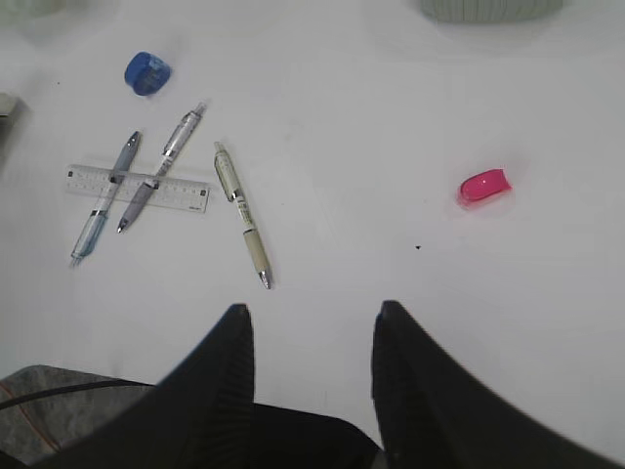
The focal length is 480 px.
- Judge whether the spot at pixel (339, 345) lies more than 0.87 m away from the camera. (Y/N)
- N.
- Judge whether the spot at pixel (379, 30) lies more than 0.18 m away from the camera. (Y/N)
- Y.
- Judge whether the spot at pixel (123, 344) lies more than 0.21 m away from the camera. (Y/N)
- Y.
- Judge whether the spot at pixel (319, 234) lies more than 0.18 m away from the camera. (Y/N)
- Y.
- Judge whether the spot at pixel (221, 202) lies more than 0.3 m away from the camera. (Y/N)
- Y.
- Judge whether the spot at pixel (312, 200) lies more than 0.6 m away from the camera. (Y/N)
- N.
